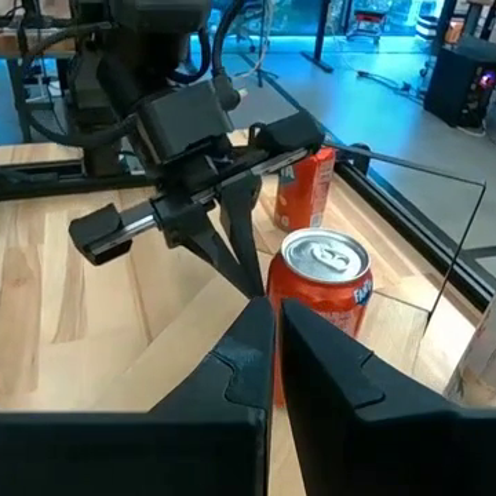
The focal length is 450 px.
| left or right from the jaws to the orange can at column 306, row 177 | right |
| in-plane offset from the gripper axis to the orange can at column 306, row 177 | right by 69 mm / down by 56 mm |
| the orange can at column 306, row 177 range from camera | 539 mm |
